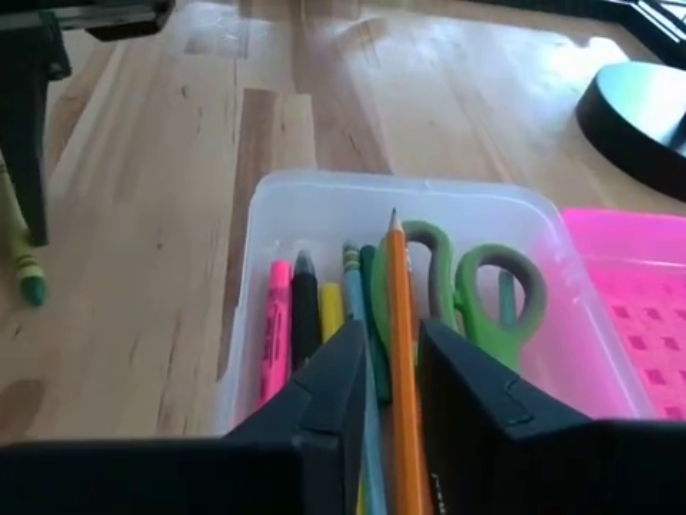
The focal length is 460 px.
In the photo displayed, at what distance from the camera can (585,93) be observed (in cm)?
35.3

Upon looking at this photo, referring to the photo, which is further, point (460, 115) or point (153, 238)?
point (460, 115)

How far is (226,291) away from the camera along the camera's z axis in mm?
195

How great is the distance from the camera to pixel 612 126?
1.016ft

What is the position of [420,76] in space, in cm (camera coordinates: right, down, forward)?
(5.9, -13.8, 35.1)

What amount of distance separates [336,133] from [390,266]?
137 mm

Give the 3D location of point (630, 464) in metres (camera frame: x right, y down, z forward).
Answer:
(0.022, 0.016, 0.035)

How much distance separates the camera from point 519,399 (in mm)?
65

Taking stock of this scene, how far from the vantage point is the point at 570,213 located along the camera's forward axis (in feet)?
0.80

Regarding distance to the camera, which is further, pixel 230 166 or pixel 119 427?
pixel 230 166

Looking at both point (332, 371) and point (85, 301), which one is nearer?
point (332, 371)

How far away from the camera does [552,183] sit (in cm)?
28.6

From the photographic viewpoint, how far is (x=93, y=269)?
191mm

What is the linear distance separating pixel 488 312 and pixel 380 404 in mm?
63

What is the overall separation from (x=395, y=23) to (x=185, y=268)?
1.053 ft

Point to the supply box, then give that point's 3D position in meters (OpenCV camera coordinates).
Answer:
(309,202), at (-0.015, -0.025, 0.210)

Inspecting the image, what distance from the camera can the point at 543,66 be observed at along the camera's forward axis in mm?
402

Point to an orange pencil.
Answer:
(396, 272)
